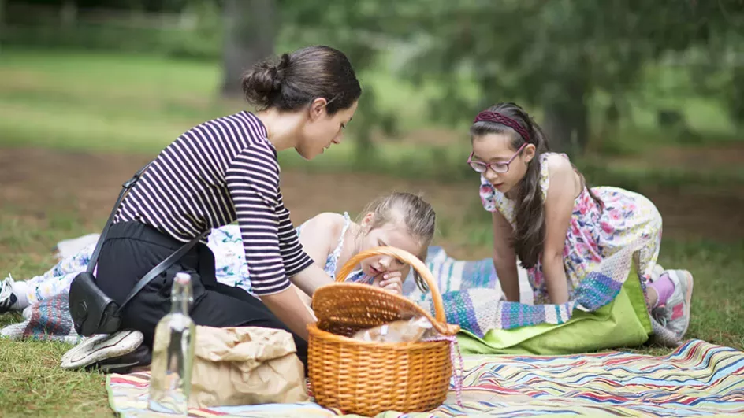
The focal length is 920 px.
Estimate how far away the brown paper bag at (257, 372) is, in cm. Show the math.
Edge pixels: (192, 369), (305, 369)
Actual size: about 36.3 cm
Size in pixels = 305 - 192 = 113 px
Depth = focal length * actual size / size in pixels = 920 * 36.3 / 113 = 295.5 cm
